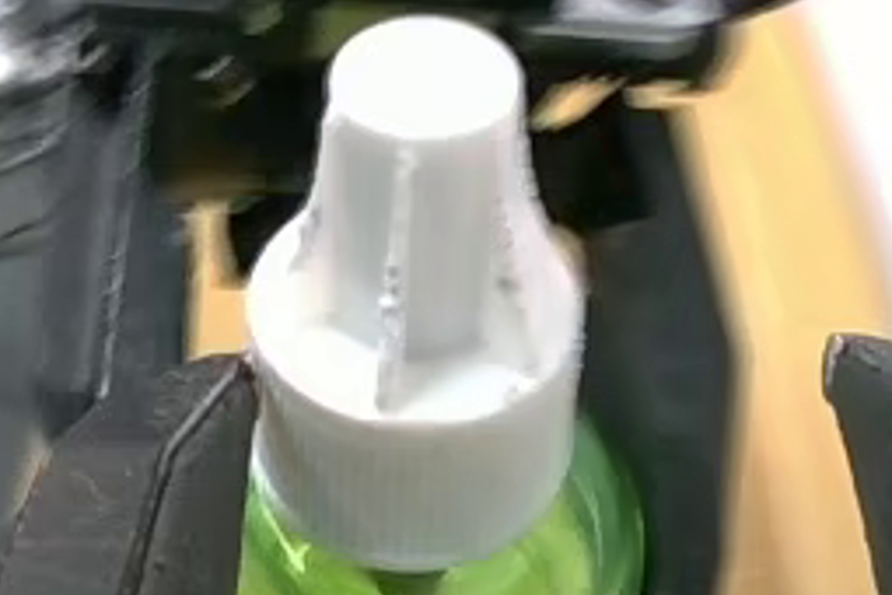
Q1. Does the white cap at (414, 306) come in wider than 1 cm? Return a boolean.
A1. true

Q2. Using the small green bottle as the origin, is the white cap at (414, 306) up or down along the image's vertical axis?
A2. up

